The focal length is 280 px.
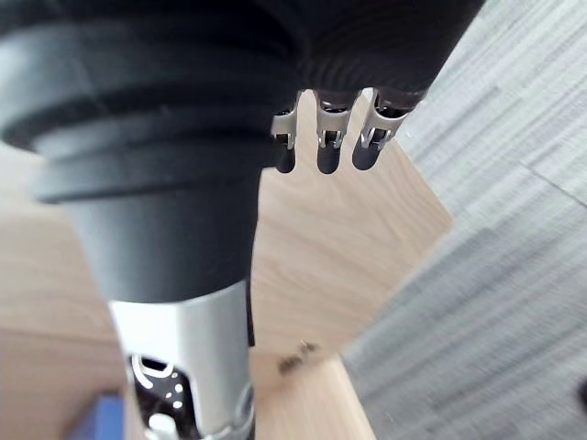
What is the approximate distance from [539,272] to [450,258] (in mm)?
147

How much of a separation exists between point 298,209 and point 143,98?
399 mm

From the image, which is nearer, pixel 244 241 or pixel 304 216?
pixel 244 241

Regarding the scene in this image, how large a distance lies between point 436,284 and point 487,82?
50.8cm

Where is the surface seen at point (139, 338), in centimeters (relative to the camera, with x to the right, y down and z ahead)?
(-3.3, 2.4, 6.2)

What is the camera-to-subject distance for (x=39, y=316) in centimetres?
31.6

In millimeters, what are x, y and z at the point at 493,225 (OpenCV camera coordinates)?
(426, -10, 566)

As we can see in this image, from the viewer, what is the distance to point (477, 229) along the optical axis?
1.919 feet

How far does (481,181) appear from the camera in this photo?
607 mm

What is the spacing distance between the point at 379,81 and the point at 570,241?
0.621m

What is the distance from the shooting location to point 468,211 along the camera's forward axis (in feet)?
1.990

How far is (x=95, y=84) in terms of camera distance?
43mm

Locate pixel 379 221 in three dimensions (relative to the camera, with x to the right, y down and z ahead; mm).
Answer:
(185, -19, 549)

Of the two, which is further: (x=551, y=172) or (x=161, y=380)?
(x=551, y=172)

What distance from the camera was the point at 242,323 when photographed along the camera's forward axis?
0.071 meters

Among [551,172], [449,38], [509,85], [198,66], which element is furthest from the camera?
[509,85]

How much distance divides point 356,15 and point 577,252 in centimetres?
64.8

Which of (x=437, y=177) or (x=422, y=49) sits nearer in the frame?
(x=422, y=49)

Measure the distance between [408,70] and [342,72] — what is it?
0.021m

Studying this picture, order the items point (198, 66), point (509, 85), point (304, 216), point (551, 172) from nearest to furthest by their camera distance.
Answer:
point (198, 66) < point (304, 216) < point (551, 172) < point (509, 85)

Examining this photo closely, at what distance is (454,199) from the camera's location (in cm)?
63.3

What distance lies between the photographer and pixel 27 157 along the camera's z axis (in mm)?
252

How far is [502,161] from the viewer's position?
59.2cm
